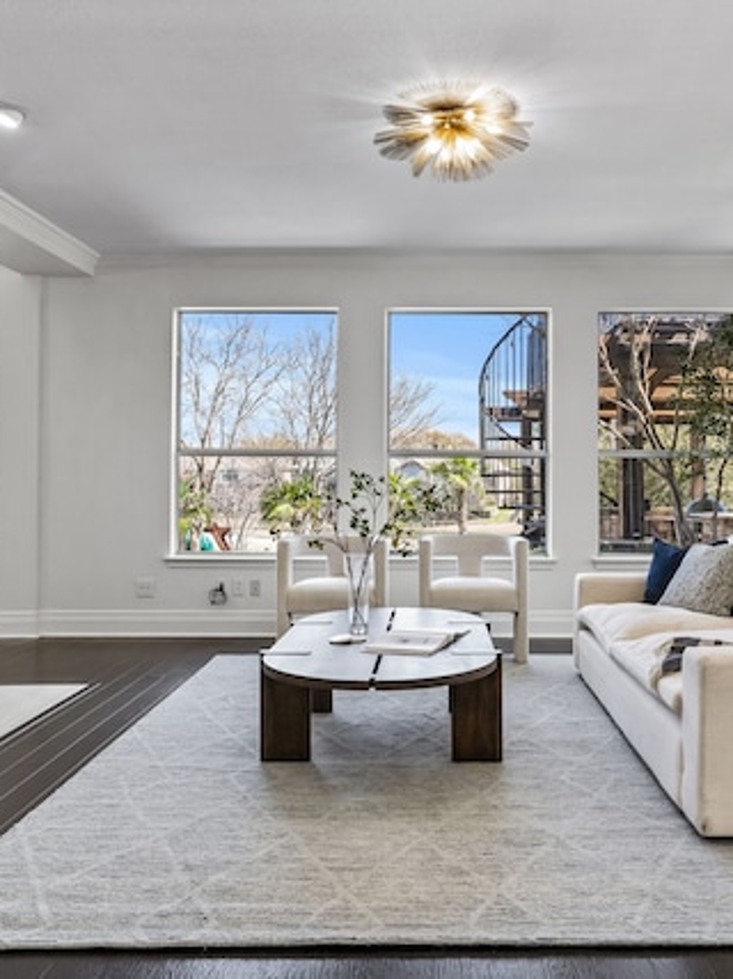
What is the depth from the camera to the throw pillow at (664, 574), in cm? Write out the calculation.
Opposite edges: (671, 542), (650, 604)
Actual size parallel to the image plane ≈ 35.4 cm
Size in pixels = √((671 − 650)² + (604 − 542)²) = 65 px
Focal length ≈ 840 px
Depth = focal length × actual size ÷ size in pixels = 840 × 35.4 ÷ 65 = 457.5 cm
